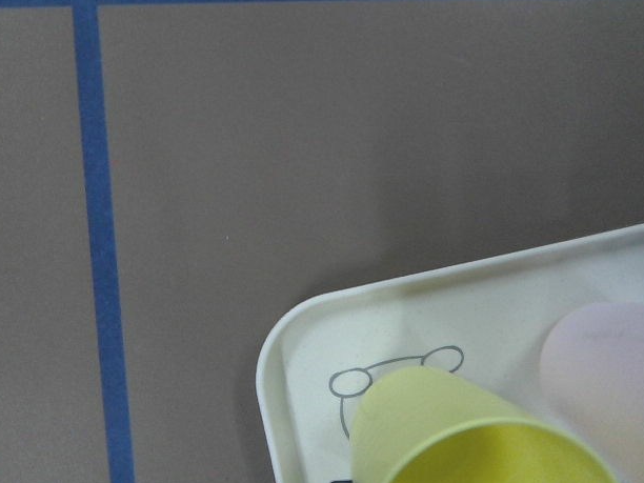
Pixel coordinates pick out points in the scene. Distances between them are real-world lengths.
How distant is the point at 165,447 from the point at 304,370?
0.216ft

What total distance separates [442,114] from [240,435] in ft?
0.535

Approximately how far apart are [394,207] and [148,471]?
0.498 ft

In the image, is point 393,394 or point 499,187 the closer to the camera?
point 393,394

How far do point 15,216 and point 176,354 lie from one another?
0.278 ft

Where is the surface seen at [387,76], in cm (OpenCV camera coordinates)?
(2.8, -7.1, 21.1)

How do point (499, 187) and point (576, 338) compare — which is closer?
point (576, 338)

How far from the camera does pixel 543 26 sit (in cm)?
21.7

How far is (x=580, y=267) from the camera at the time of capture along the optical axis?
219mm

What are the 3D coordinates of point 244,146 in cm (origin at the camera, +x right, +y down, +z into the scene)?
(-3.2, -4.0, 20.5)

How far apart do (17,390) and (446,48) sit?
22.9 cm

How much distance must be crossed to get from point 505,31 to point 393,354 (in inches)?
5.91

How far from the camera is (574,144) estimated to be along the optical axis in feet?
0.722

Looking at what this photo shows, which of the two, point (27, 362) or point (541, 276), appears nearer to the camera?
point (27, 362)

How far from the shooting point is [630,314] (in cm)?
18.4

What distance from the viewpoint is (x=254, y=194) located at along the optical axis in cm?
20.6

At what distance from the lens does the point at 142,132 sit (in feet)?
0.658

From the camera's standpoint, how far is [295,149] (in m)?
0.207

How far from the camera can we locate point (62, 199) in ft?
0.648

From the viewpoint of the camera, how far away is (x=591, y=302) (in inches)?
8.69

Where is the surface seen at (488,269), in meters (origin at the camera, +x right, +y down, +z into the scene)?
(0.072, 0.012, 0.210)
